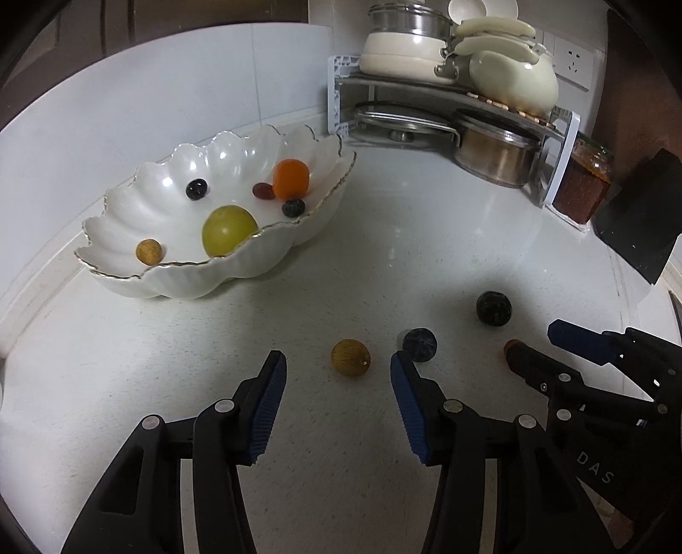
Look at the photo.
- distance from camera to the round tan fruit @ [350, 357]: 0.15 metres
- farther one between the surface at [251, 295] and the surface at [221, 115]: the surface at [221, 115]
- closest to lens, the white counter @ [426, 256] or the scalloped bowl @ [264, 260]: the scalloped bowl
